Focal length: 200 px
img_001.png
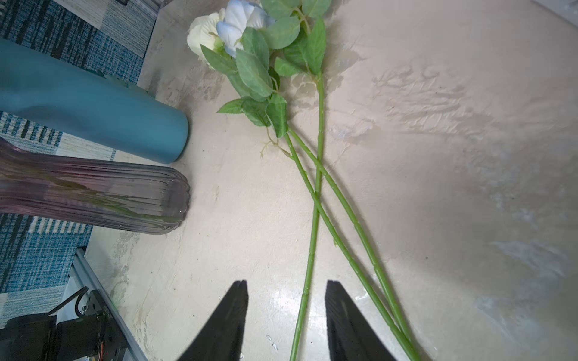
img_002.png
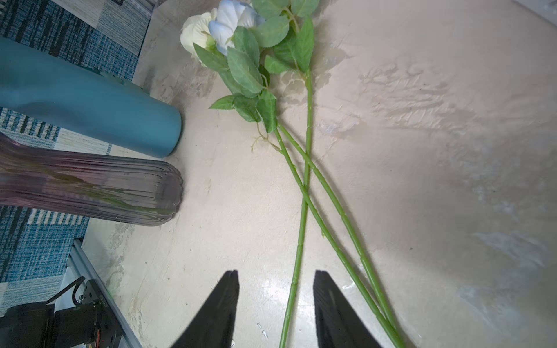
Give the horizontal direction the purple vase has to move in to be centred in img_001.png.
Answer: right
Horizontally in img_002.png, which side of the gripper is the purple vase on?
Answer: left
